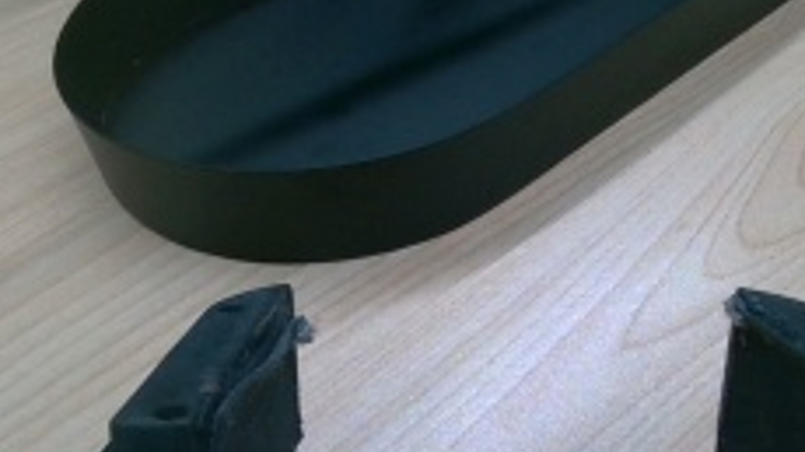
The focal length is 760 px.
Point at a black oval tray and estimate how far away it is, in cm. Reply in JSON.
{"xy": [362, 50], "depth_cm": 26.0}
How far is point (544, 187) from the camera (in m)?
0.210
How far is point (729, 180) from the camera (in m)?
0.207
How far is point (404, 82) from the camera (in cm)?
24.6
